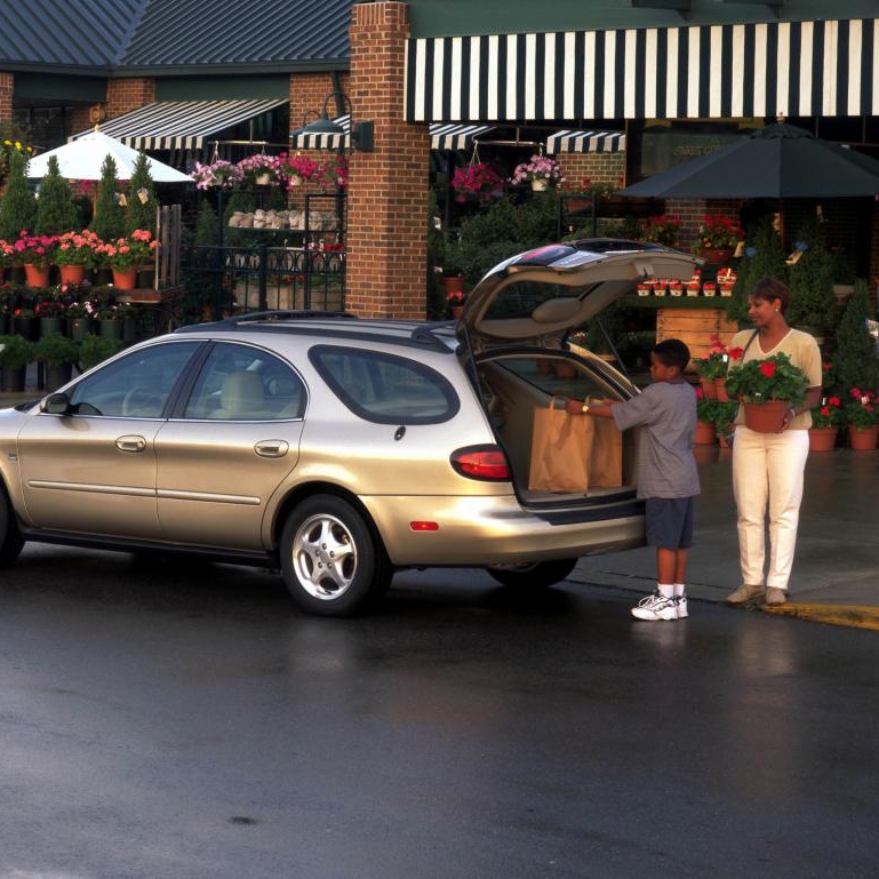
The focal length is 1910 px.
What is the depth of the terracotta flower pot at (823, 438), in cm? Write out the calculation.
Edge pixels: (809, 439), (836, 439)
True size ≈ 23.7 cm
Apparent size = 836 - 809 = 27 px
Distance = focal length · true size / apparent size = 1910 · 23.7 / 27 = 1676.6 cm
